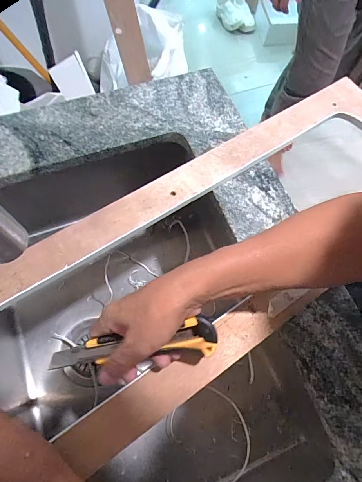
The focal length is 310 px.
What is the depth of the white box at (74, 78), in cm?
52.0
